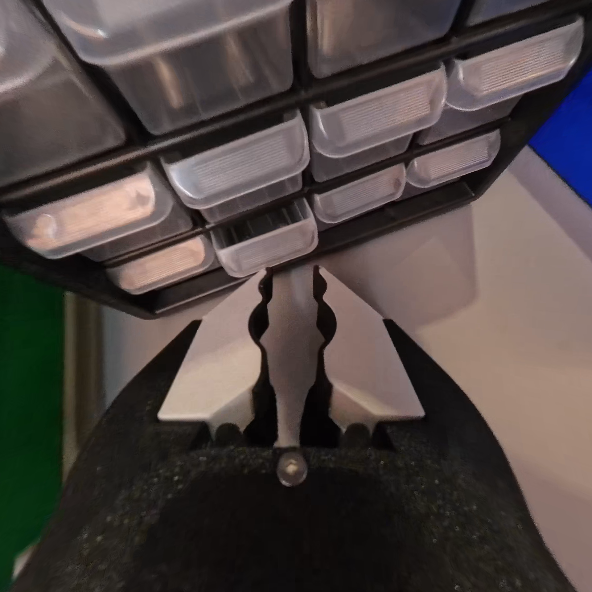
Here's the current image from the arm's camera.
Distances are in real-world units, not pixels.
point column 409, row 369 to point column 549, row 61 straight line: 14 centimeters.
point column 454, row 304 depth estimate: 17 centimeters.
distance from point column 204, row 428 to point column 78, row 106: 10 centimeters.
sensor-to-point column 204, row 428 distance: 6 centimeters.
measured depth of point column 409, row 369: 8 centimeters.
closest between point column 549, row 61 and point column 78, row 106: Point column 78, row 106.
